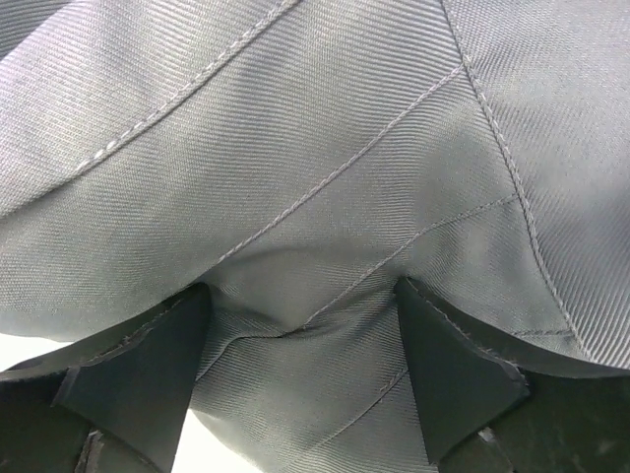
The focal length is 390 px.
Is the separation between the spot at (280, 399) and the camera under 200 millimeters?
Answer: yes
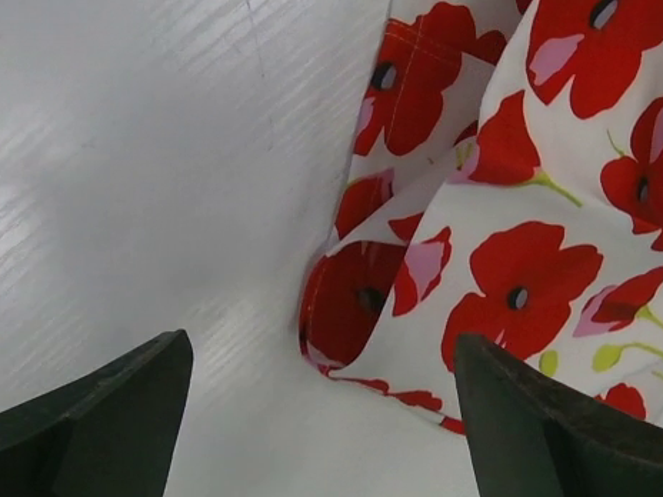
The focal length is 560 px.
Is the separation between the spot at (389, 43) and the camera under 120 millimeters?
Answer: no
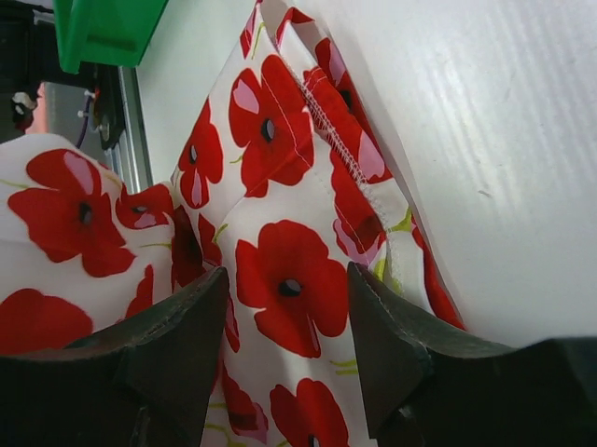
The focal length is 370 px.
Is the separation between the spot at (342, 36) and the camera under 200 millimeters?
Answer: yes
